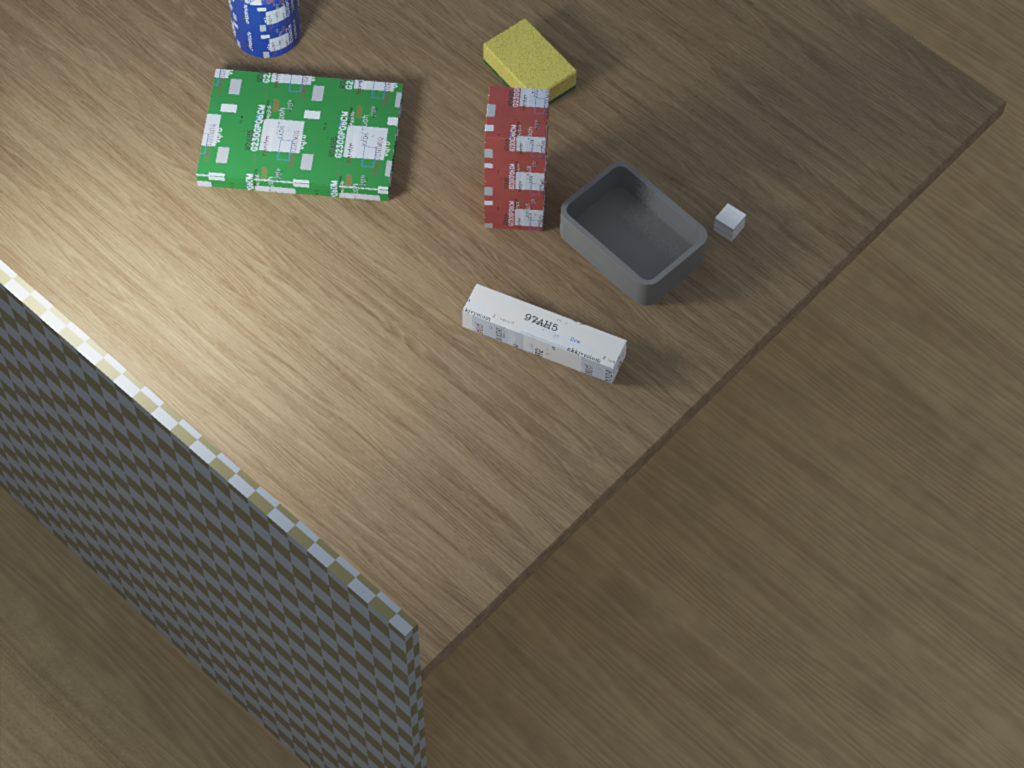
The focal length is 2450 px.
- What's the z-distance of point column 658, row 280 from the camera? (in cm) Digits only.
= 298
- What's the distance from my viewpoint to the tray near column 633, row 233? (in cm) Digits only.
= 307
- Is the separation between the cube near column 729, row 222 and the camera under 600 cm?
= Yes
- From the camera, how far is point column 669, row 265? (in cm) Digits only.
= 299
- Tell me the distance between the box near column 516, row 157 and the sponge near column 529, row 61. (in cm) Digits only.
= 27
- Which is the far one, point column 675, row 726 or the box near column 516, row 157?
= point column 675, row 726
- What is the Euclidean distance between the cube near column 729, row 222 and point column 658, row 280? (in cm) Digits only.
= 14
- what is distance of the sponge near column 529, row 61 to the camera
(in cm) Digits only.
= 316
